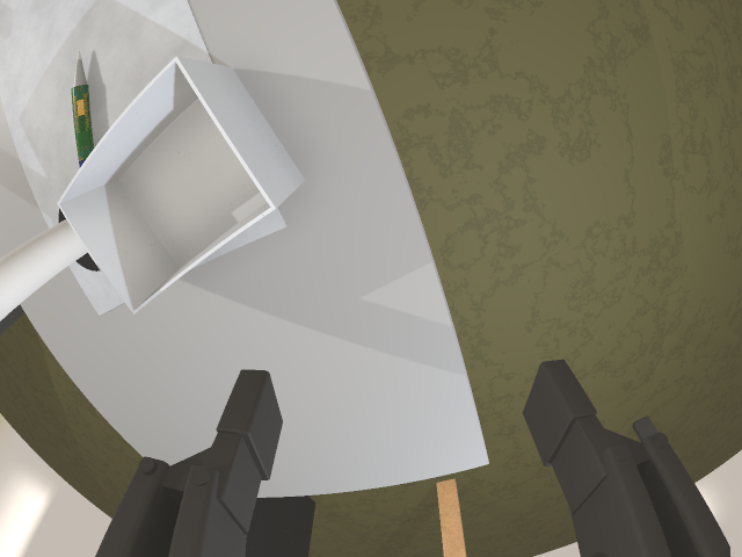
Operator: Which is closest to the gripper fingers — the point at (67, 55) or the bin located at (176, 179)?
A: the bin located at (176, 179) B: the point at (67, 55)
Robot: A
Operator: Find: distance between gripper tips and the marker located at (81, 113).
A: 18.5 cm B: 9.8 cm C: 35.0 cm D: 66.1 cm
Robot: C
Operator: How far left or right should I steer the arm to line up with the point at (307, 409)?
A: 8.5 cm left B: 8.5 cm right
Robot: A
